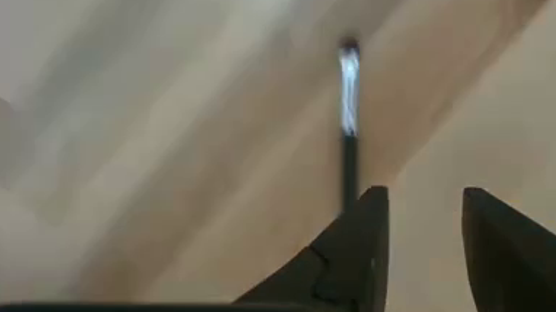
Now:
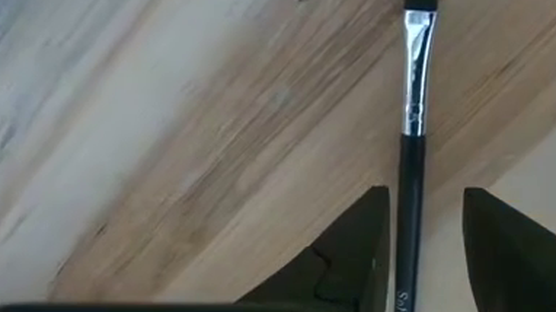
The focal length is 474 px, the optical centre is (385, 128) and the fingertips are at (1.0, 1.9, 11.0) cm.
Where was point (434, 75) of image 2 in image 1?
[361, 95]
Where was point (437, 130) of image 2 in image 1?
[365, 131]
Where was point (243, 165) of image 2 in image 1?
[237, 163]
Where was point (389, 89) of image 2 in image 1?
[333, 105]
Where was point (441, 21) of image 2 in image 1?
[362, 61]
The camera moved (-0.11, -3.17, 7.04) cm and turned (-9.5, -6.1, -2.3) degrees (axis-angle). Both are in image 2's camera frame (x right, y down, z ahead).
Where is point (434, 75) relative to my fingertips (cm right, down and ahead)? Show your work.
Same point in image 1: (361, 95)
Lens distortion: small
Without the rotation = (361, 95) rotated by (9.5, 6.1, 2.3) degrees = (415, 14)
Shift in y = 14 − 75 = -61 px
Pixels from centre = 14 − 128 = -114 px
Depth = (focal length × move down − pixels from centre × move ahead) ÷ shift = (474 × (-3.17) − (-114) × 7.04) ÷ (-61) = (-1502.58 − (-802.56)) ÷ (-61) = -700.02 ÷ (-61) = 11.5 cm
Right of the camera = (x − centre x) × depth ÷ focal length = (434 − 385) × 11.5 ÷ 474 = 1.2 cm
Down from the camera = (y − centre y) × depth ÷ focal length = (75 − 128) × 11.5 ÷ 474 = -1.3 cm
Offset = (right, down, depth) − fingertips = (1.2, -1.3, 11.5) − (1.0, 1.9, 11.0) = (0.2, -3.2, 0.5) cm
Between the fingers? no
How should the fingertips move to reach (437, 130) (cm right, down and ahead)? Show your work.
Same point in image 1: (365, 131)
Lens distortion: small
Without the rotation = (365, 131) rotated by (9.5, 6.1, 2.3) degrees = (417, 52)
Shift in y = 52 − 130 = -78 px
Pixels from centre = 52 − 128 = -76 px
Depth = (focal length × move down − pixels from centre × move ahead) ÷ shift = (474 × (-3.17) − (-76) × 7.04) ÷ (-78) = (-1502.58 − (-535.04)) ÷ (-78) = -967.54 ÷ (-78) = 12.4 cm
Right of the camera = (x − centre x) × depth ÷ focal length = (437 − 385) × 12.4 ÷ 474 = 1.4 cm
Down from the camera = (y − centre y) × depth ÷ focal length = (130 − 128) × 12.4 ÷ 474 = 0.1 cm
Offset = (right, down, depth) − fingertips = (1.4, 0.1, 12.4) − (1.0, 1.9, 11.0) = (0.4, -1.8, 1.4) cm
Between the fingers? no
